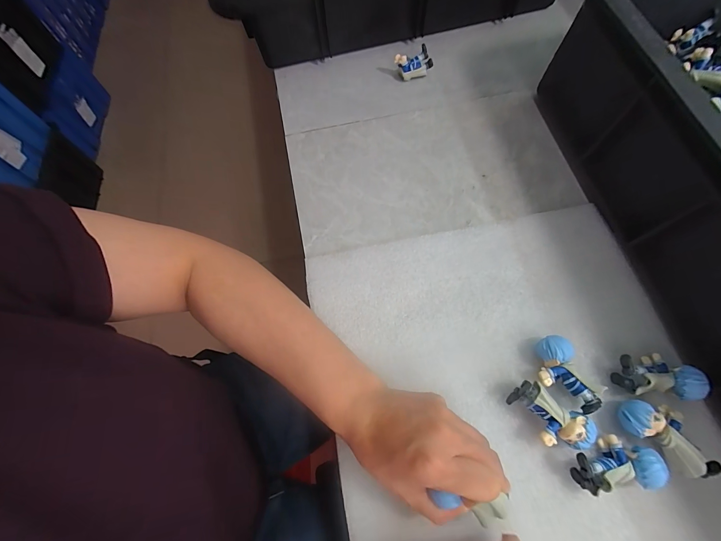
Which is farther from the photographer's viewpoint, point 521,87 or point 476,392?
point 521,87

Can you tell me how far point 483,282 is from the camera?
1.040 feet

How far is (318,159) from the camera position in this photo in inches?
14.94

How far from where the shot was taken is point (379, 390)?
0.824 ft

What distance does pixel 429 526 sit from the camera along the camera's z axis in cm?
25.1

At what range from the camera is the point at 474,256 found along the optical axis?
0.326 metres

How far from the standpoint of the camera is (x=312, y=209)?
0.359 m

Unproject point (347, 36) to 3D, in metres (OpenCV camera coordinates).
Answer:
(-0.017, -0.305, 0.419)

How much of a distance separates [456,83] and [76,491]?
517 mm

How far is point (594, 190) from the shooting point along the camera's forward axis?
34.3cm

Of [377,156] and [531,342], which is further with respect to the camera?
[377,156]

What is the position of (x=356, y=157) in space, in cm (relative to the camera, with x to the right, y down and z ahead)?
(-0.4, -13.3, 38.0)

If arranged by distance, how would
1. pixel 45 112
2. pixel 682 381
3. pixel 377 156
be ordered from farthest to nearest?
pixel 45 112
pixel 377 156
pixel 682 381

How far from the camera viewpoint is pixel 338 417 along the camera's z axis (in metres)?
0.240

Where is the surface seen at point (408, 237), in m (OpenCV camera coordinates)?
(0.049, -0.034, 0.333)

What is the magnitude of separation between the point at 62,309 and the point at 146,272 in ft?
0.192

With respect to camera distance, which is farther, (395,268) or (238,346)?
(395,268)

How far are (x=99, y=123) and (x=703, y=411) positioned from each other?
2042mm

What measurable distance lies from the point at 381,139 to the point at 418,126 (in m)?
0.050

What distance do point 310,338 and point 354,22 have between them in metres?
0.392

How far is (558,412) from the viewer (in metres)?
0.252

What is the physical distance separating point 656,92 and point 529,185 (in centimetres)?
12.1

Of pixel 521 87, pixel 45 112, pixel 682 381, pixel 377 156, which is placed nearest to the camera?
pixel 682 381
